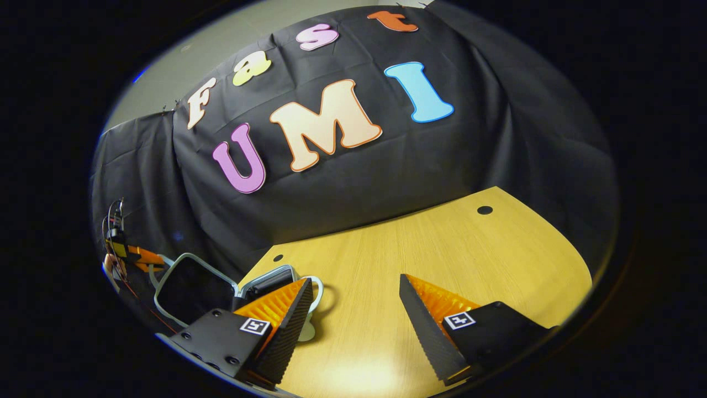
From where the picture was taken, the spot at pixel column 419, row 133 is about 0.577 meters away.
The distance between the lens and the spot at pixel column 373, row 181 is 0.663 meters.
In the depth comparison of the spot at pixel column 223, row 185 and the spot at pixel column 390, row 82, the closer one is the spot at pixel column 390, row 82.
The spot at pixel column 428, row 88 has a depth from the camera of 0.507 meters.
From the viewpoint of this photo, the spot at pixel column 385, row 273 is 0.463 meters away.
